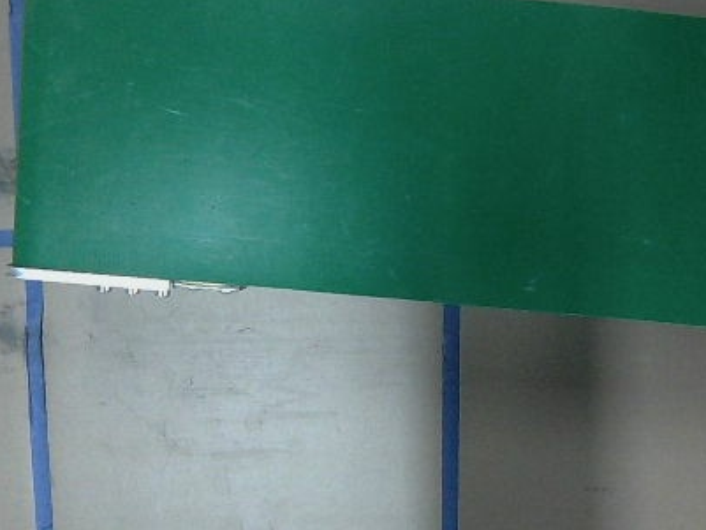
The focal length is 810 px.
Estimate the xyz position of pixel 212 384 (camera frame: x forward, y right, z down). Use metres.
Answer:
(0.487, -0.083, 0.071)

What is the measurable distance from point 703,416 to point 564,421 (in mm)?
84

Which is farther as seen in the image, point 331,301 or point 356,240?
point 331,301

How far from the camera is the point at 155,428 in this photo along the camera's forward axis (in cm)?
49.2

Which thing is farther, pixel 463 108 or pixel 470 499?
pixel 470 499

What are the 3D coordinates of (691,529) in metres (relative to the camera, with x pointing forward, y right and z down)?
(0.479, 0.205, 0.161)

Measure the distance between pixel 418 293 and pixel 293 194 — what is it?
0.256 ft

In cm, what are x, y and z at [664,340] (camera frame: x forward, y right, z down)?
(46.9, 18.4, 4.5)

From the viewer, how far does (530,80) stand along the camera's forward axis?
0.396 metres

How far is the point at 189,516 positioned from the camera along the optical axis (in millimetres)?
496

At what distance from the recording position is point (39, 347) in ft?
1.609

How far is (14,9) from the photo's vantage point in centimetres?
47.2

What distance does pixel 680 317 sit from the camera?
398mm

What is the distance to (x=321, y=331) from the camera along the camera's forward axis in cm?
48.1

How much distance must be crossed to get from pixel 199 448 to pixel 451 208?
216 millimetres

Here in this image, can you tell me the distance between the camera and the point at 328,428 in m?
0.486

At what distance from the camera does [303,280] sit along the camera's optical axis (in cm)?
40.4

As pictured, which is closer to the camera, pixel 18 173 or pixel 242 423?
pixel 18 173

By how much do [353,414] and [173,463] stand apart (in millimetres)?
111

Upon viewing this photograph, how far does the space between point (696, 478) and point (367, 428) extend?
20.1cm

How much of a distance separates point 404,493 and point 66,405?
0.679ft
